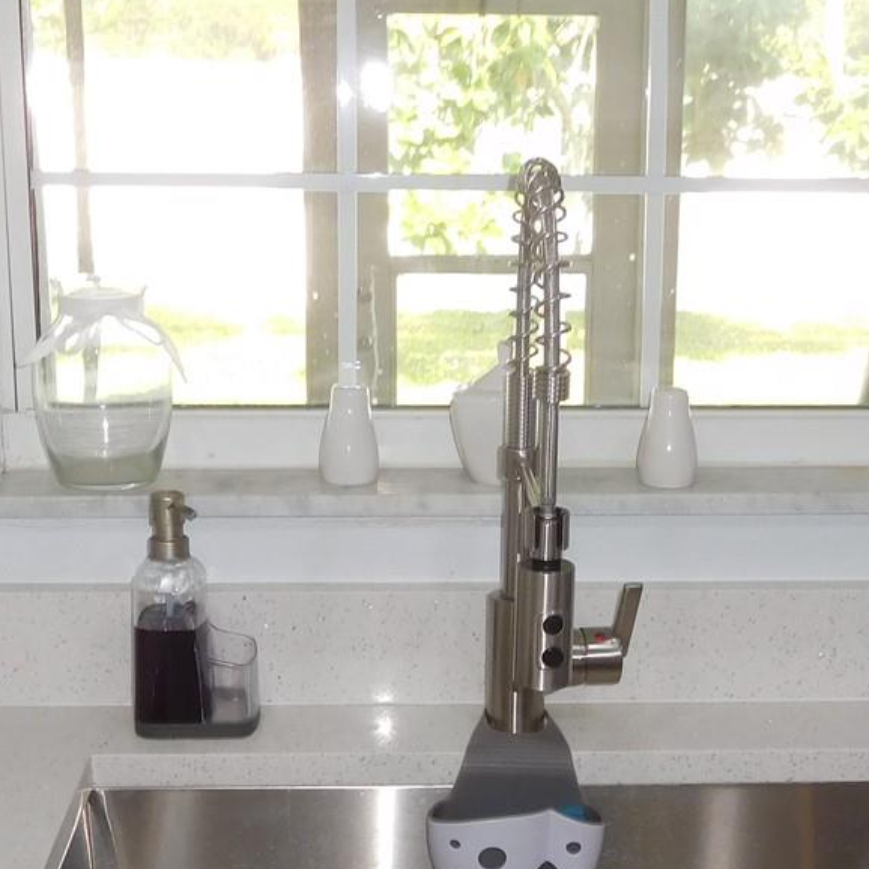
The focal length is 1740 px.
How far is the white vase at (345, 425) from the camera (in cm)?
154.7
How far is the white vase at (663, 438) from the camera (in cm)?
154.8
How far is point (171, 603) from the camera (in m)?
1.43
